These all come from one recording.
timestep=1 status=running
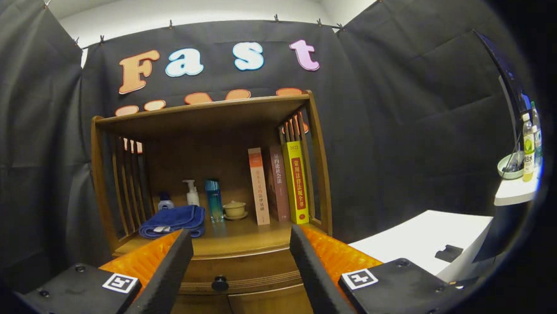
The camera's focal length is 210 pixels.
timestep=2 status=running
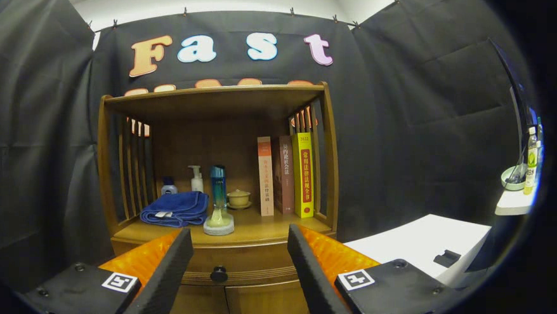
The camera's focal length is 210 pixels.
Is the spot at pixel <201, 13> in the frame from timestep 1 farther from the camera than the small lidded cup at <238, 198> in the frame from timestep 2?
yes

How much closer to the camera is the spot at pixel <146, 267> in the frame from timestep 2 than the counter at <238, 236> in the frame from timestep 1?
464 millimeters

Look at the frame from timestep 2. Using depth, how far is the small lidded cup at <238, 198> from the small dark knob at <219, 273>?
363 millimeters

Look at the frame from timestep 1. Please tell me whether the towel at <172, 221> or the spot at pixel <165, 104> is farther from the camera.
the spot at pixel <165, 104>

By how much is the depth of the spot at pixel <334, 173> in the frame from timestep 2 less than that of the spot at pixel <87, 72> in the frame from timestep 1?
436 millimeters

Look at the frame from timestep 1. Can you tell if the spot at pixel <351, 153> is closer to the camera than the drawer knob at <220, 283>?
no

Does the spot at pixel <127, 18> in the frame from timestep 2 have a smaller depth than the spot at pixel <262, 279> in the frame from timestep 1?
no

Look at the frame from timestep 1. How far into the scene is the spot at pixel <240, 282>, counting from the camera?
406 millimeters

